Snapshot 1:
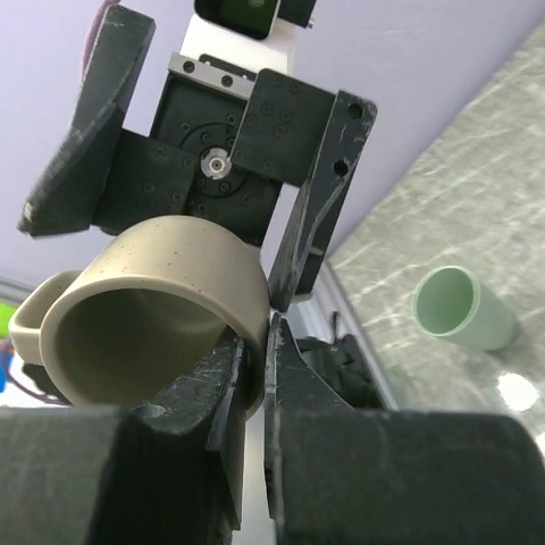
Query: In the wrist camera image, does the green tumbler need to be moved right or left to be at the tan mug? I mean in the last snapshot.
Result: left
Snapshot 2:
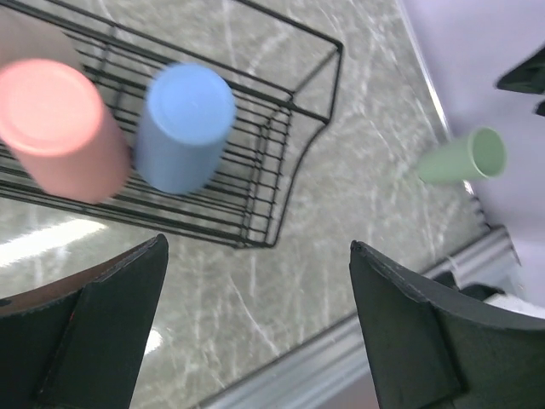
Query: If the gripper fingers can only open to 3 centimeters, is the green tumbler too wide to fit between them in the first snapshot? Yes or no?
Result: yes
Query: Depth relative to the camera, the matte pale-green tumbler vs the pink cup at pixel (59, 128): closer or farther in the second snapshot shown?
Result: farther
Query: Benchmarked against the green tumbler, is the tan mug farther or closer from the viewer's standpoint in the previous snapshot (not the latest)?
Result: closer
